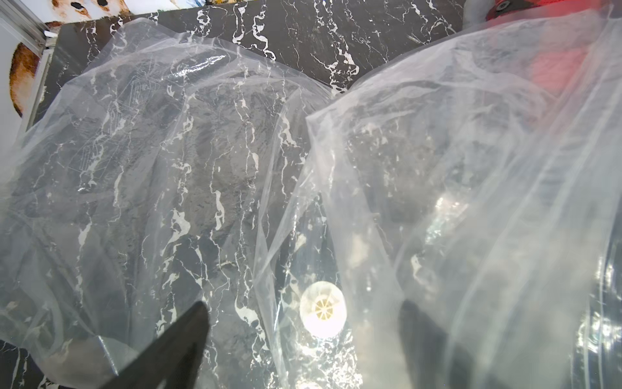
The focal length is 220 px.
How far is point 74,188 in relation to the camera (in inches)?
12.05

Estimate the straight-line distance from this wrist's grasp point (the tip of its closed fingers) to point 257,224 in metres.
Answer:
0.20

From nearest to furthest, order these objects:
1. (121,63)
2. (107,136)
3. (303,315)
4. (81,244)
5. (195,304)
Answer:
1. (195,304)
2. (303,315)
3. (81,244)
4. (107,136)
5. (121,63)

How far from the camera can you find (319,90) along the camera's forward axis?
0.35m

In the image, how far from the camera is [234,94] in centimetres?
35.6

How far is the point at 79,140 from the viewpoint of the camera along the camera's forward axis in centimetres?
33.2

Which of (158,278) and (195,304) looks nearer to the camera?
(195,304)

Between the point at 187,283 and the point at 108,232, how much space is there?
0.420 feet

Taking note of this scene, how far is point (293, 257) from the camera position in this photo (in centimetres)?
27.0

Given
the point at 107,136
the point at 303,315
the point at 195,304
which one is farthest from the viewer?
the point at 107,136

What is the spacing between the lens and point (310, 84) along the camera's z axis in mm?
361

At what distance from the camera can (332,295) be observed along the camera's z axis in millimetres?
255

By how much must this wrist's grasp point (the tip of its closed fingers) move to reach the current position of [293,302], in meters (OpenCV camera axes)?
(-0.013, 0.072, 0.159)

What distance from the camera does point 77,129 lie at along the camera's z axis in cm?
33.8

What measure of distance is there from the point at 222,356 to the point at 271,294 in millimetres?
78

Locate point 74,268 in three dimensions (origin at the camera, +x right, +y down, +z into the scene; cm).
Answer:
(-28.5, 9.2, 27.1)

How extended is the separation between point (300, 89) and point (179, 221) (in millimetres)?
260

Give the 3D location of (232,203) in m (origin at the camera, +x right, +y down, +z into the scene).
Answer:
(-0.097, 0.017, 0.296)

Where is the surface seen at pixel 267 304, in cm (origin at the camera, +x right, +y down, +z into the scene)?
(-4.3, 12.6, 25.5)

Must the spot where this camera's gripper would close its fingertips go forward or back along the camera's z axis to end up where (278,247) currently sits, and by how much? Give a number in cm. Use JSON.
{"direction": "forward", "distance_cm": 17.9}

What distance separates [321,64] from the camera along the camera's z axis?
1.230ft

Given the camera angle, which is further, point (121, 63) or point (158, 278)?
point (121, 63)

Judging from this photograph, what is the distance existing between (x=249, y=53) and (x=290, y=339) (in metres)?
0.42

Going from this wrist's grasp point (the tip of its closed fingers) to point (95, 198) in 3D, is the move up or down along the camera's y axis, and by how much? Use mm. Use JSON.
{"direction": "up", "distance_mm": 40}

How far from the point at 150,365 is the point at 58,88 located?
0.52m

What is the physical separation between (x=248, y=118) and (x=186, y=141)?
98 mm

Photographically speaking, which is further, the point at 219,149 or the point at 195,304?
the point at 219,149
